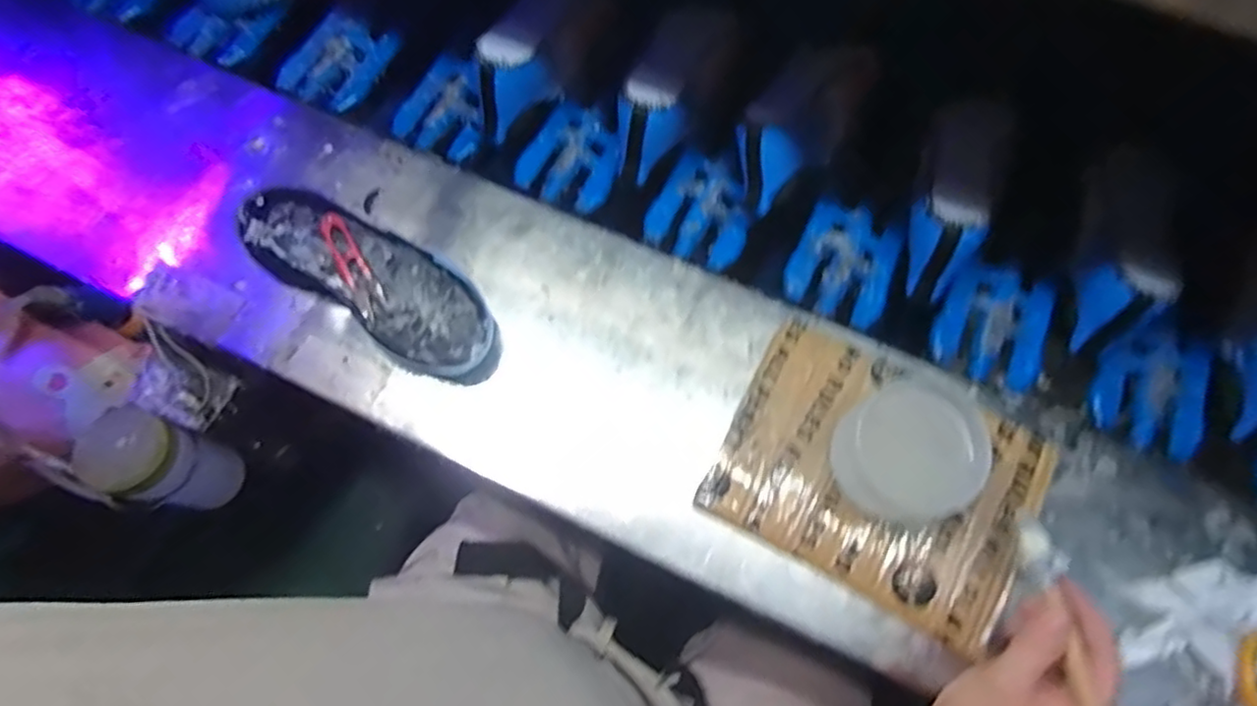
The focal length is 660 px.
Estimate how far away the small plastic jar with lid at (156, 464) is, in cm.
62.7
